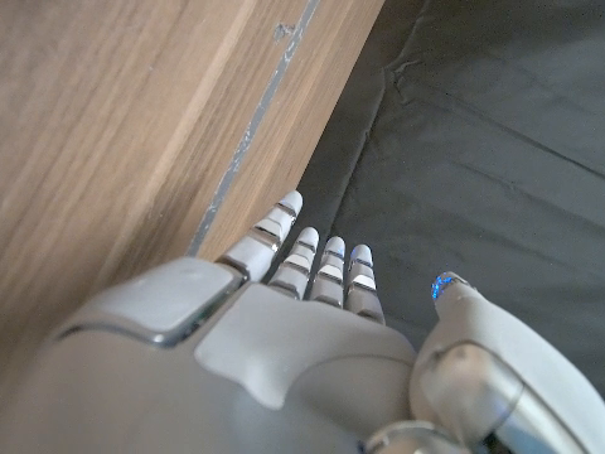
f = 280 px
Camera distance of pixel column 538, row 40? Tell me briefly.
About 18.9 in from the camera.

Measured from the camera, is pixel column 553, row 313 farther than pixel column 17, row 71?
yep

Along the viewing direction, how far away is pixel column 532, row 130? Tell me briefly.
Looks like 18.7 in.

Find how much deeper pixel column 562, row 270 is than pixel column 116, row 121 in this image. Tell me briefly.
Something like 12.5 in.

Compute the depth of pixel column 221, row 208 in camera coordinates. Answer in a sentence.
It's roughly 10.9 in from the lens.

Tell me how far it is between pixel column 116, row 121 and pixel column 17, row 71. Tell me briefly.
Approximately 1.5 in.

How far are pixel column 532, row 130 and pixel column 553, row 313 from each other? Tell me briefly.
12.8 in or so.

